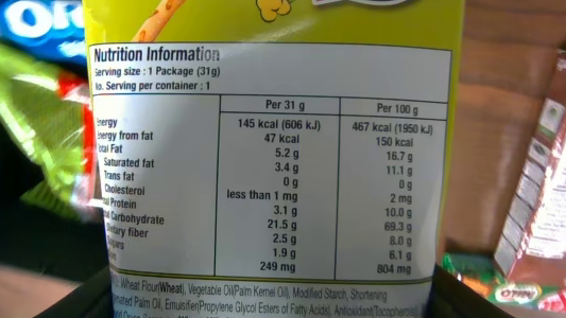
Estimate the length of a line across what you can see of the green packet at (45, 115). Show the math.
Real size ≈ 11.9 cm
Edge pixels: (24, 54), (81, 219)
Size in pixels = √((81 - 24)² + (219 - 54)²) = 175 px
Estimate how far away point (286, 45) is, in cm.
6.4
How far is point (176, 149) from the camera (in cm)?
6.6
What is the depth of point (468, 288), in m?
0.066
